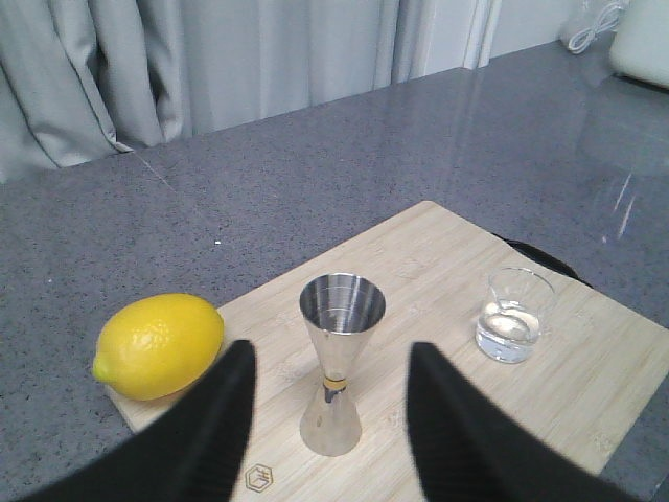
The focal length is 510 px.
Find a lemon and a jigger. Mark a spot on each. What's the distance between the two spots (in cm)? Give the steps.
Lemon: at (163, 339), depth ≈ 32.4 cm
Jigger: at (342, 307), depth ≈ 29.5 cm
Offset in the image plane ≈ 11.4 cm
Depth offset = 32.4 - 29.5 = 2.9 cm
Distance = √(offset in the image plane² + depth offset²) = √(11.4² + 2.9²) = 11.8 cm
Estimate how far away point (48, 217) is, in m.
0.542
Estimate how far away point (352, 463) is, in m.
0.326
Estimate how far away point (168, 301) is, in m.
0.347
